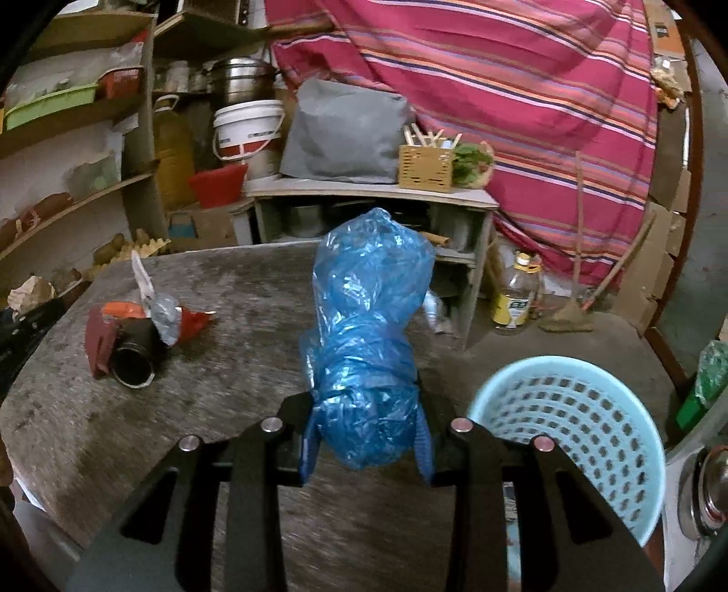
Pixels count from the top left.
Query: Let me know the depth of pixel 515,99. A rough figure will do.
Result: approximately 78 cm
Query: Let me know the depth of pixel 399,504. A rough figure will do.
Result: approximately 15 cm
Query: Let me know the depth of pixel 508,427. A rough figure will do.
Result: approximately 30 cm
